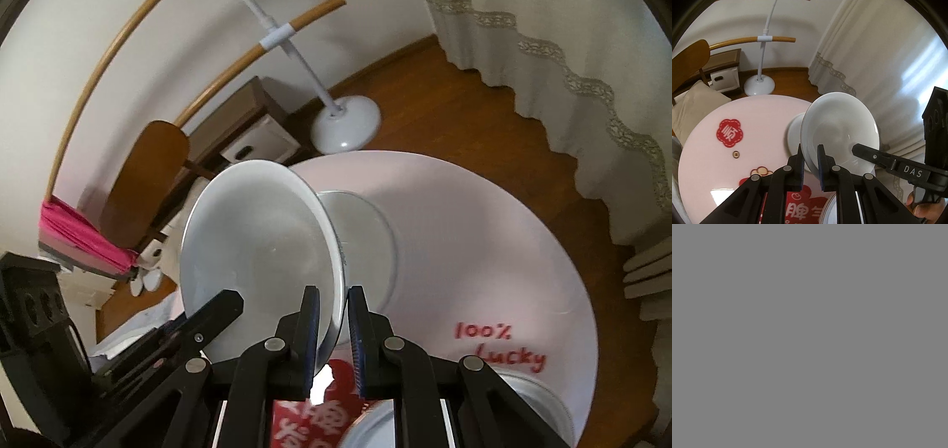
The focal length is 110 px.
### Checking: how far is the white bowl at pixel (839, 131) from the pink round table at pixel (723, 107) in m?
0.312 m

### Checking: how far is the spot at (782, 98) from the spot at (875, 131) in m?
0.271 m

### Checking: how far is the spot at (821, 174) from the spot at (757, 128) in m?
0.230 m

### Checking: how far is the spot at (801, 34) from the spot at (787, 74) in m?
0.643 m

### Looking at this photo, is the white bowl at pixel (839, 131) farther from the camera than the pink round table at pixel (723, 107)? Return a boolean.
false

